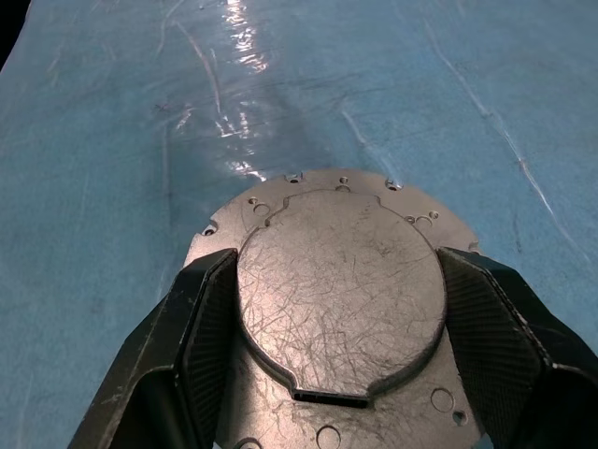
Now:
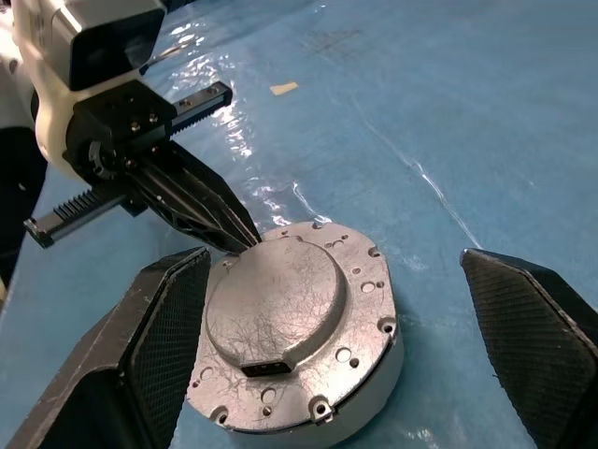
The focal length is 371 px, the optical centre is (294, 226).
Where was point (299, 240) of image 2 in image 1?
moved
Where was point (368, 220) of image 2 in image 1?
[431, 165]
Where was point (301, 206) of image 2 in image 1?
[350, 130]
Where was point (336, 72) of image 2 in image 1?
out of view
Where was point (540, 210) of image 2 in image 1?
out of view
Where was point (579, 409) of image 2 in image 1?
on the gripper
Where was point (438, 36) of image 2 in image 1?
out of view
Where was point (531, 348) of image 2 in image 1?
on the gripper
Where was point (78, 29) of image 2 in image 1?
out of view
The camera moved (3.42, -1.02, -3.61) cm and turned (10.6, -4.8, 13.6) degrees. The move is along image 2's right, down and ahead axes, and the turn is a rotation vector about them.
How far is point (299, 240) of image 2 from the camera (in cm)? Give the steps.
Match in image 1: it moved, so can't triangulate
Depth ~ 16.2 cm
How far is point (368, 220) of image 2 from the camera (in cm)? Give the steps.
Match in image 1: (431, 165)
Lens distortion: small
Without the rotation = (431, 165) rotated by (-10.6, 4.8, -13.6) degrees = (453, 198)
Parallax in x = 453 - 368 = 85 px
Pixels from centre = 453 - 294 = 159 px
Depth = (focal length * move right - pixels from centre * move ahead) / parallax = (371 * 3.42 - 159 * (-3.61)) / 85 = (1268.82 - (-573.99)) / 85 = 1842.81 / 85 = 21.7 cm
